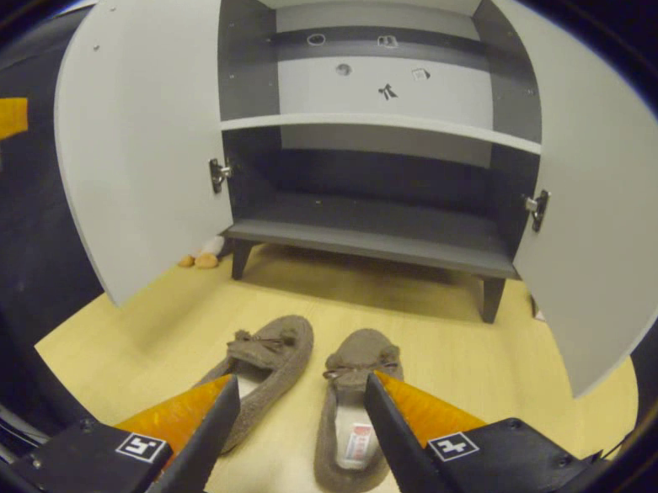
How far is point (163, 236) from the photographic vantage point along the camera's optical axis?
28.5 cm

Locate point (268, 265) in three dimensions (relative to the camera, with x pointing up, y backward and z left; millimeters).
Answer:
(-43, -540, 124)

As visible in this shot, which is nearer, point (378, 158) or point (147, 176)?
point (147, 176)

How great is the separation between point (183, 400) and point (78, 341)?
41.6 cm

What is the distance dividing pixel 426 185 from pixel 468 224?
15.1 cm

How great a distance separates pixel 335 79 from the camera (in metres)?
0.507

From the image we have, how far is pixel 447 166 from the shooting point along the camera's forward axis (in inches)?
20.79

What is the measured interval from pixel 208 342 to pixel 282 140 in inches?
20.97

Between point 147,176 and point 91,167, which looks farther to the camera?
point 147,176

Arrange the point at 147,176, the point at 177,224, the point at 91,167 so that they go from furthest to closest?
the point at 177,224, the point at 147,176, the point at 91,167

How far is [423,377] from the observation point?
289 mm

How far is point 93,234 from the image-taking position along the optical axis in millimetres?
185

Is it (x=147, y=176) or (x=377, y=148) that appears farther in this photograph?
(x=377, y=148)

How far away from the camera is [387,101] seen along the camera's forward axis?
509mm

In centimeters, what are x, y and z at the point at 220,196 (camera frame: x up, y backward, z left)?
(9.3, -39.4, 16.8)

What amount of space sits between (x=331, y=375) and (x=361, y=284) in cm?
26.2

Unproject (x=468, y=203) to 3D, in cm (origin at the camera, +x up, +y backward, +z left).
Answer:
(11.8, -54.7, -31.8)

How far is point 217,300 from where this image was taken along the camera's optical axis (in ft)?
1.397

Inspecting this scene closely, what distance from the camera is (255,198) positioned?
50.9 cm

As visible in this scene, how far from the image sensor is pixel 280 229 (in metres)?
0.419

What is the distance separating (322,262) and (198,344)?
309 mm

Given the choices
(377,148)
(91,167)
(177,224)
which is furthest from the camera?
(377,148)

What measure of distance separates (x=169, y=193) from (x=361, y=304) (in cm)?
34.1
